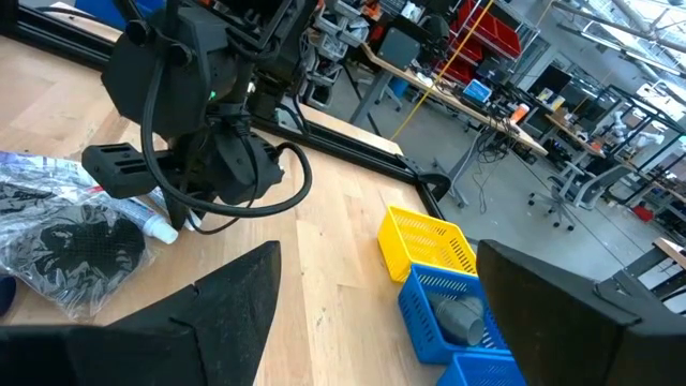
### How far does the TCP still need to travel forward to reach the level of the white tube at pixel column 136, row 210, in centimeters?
Roughly 21.8 centimeters

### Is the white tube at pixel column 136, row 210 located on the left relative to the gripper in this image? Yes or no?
Yes

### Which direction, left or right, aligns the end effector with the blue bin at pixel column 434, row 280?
Right

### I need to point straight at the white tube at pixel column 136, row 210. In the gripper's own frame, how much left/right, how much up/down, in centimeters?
21.8 centimeters to the left, 7.9 centimeters down

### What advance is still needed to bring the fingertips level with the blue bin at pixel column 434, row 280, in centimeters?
Roughly 30.0 centimeters

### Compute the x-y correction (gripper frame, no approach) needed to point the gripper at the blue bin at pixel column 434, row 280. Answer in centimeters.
11.0 centimeters to the right, 21.6 centimeters down

